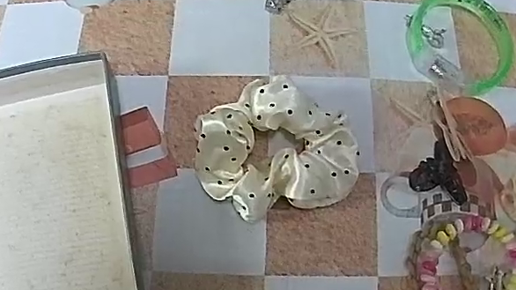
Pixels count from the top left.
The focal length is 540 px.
### Jaw opening for the cream polka-dot scrunchie at pixel (313, 177)?
~9.5 cm

### How far back from the lens is the cream polka-dot scrunchie at pixel (313, 177)?
~30.3 cm

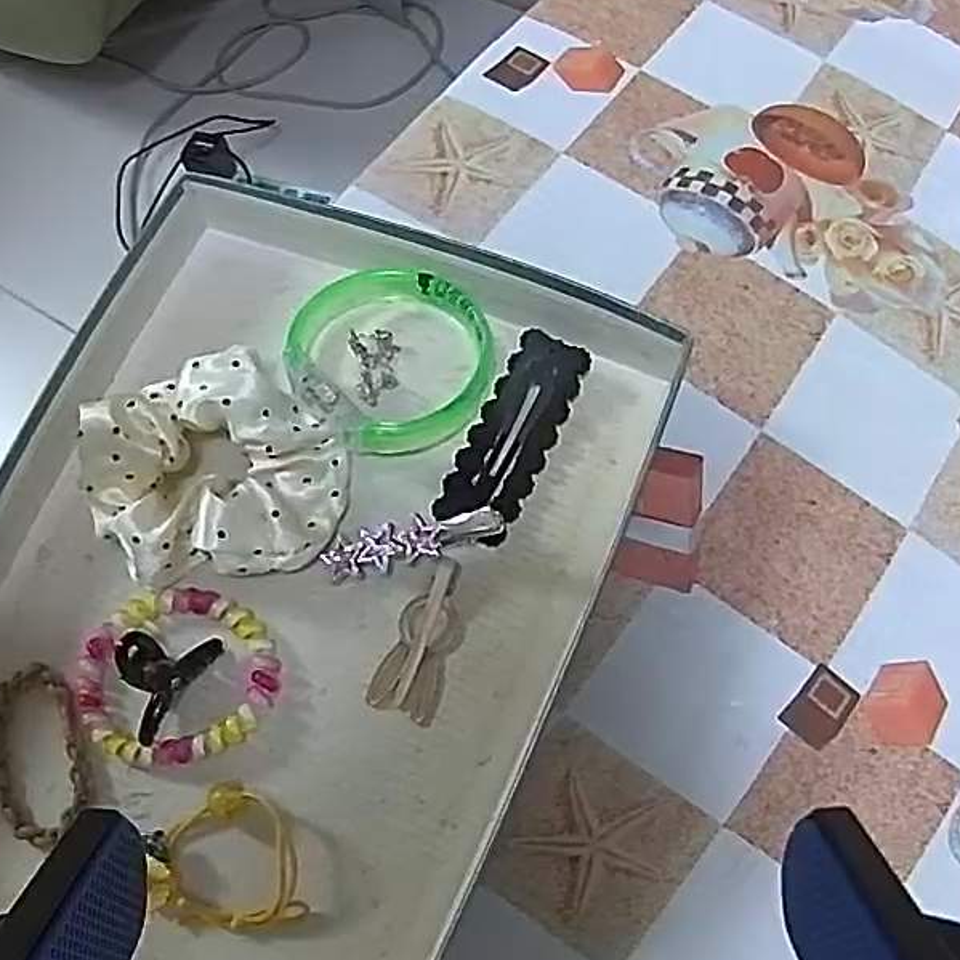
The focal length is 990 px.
### Jaw opening for the dotted cream scrunchie at pixel (170, 518)?
~9.3 cm

### How far back from the lens is the dotted cream scrunchie at pixel (170, 518)?
~32.5 cm

